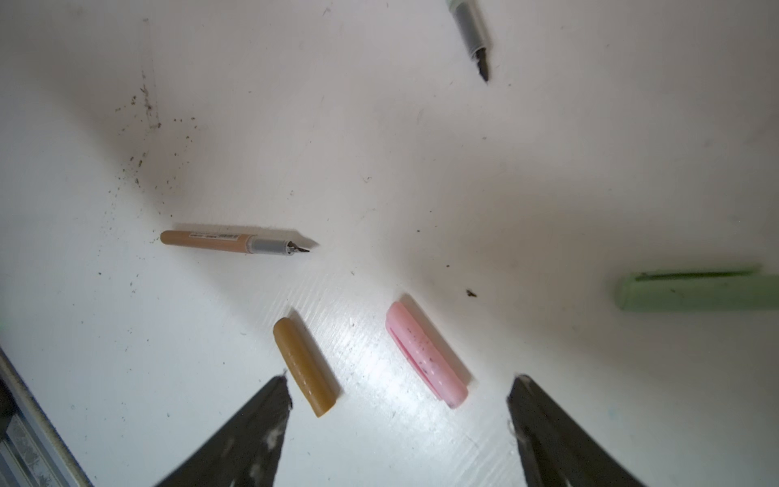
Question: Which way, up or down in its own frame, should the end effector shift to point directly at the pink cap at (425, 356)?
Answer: Down

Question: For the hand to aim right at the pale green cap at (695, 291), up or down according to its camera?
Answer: Up

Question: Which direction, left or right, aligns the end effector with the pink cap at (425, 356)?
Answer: Right

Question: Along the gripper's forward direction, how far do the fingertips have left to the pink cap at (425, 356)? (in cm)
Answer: Approximately 4.1 cm

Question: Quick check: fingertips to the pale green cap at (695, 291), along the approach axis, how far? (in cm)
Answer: Approximately 3.5 cm

